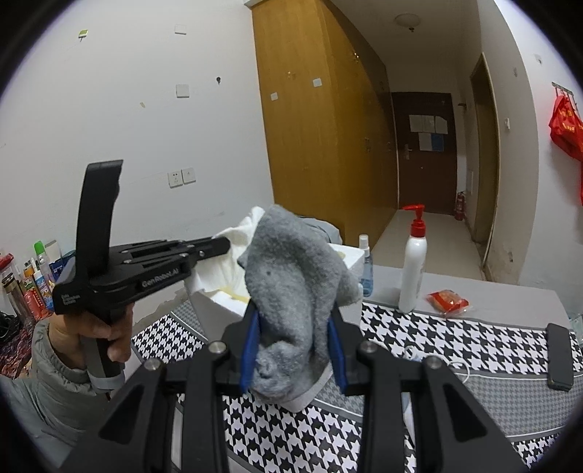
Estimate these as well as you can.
**Question:** Report the depth value at the surface at (389, 188). Use m.
**Answer:** 2.82

**Question:** The surface at (244, 212) closer than the surface at (115, 336)? Answer yes or no.
**Answer:** No

**Question:** Compare the depth of the surface at (420, 160) and the surface at (182, 205). Which is farther?
**Answer:** surface at (420, 160)

**Question:** Is the camera more than 2 metres away from the surface at (192, 221)? Answer yes or no.
**Answer:** No

